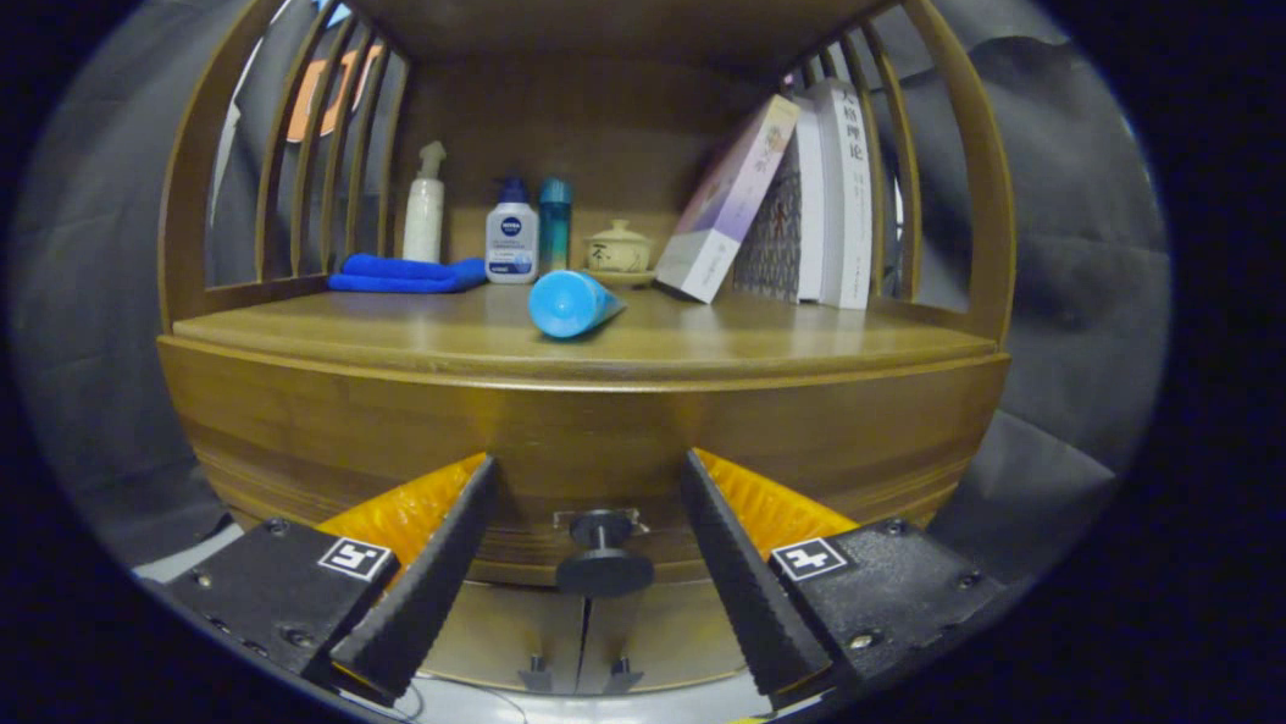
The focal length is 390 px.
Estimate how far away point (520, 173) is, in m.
0.461
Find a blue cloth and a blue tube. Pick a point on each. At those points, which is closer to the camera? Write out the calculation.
Blue cloth: pixel (369, 272), depth ≈ 32.9 cm
Blue tube: pixel (575, 303), depth ≈ 16.9 cm
Depths: 16.9 < 32.9
Closer: blue tube
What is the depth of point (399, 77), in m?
0.391
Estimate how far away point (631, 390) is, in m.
0.136
